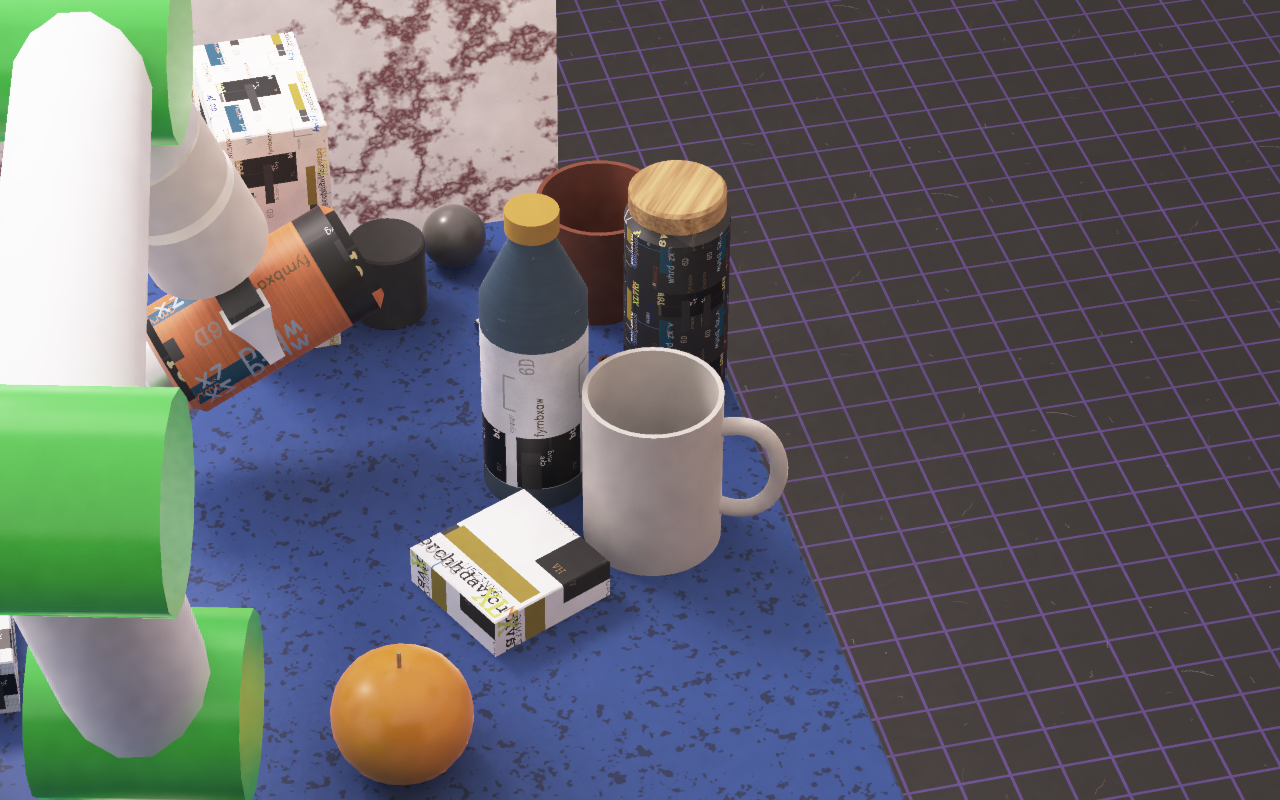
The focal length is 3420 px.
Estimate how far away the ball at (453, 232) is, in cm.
206.3
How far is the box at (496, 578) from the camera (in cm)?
188.8
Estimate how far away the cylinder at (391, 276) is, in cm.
206.4
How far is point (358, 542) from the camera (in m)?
1.91
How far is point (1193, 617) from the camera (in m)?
2.76
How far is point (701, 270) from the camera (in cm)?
193.8
